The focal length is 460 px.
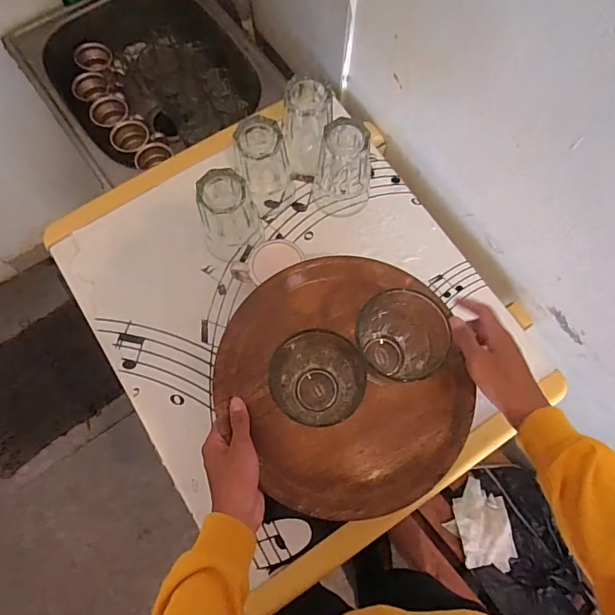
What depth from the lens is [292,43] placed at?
0.862 metres

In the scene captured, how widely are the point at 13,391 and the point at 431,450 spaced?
137.1 centimetres

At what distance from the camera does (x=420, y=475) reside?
49.7 centimetres

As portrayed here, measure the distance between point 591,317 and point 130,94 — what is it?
1006mm

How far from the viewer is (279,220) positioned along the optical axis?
2.278 feet

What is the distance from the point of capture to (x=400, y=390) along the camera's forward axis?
1.740 ft

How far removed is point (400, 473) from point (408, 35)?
552mm

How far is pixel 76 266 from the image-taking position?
678mm

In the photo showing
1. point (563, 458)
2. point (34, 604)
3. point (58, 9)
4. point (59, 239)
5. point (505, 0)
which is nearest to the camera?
point (563, 458)

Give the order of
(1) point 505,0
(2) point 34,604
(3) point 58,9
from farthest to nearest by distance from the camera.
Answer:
1. (2) point 34,604
2. (3) point 58,9
3. (1) point 505,0

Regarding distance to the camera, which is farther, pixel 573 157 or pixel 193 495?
pixel 193 495

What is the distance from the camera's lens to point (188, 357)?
25.14 inches

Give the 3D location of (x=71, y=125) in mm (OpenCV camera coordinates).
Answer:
(-423, -325, 824)

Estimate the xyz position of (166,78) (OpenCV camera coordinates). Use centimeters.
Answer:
(-29.6, -48.1, 96.6)

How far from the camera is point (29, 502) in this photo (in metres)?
1.332

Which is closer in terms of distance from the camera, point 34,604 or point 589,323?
point 589,323

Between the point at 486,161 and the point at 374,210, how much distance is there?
172 mm

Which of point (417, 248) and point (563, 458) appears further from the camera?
point (417, 248)

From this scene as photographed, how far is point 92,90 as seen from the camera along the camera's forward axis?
93.0 cm

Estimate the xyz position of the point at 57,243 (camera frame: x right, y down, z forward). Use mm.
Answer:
(-373, -95, 685)

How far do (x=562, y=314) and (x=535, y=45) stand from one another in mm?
356

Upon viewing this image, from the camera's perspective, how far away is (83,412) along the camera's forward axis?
1.393m

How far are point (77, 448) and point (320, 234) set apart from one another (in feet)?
3.685
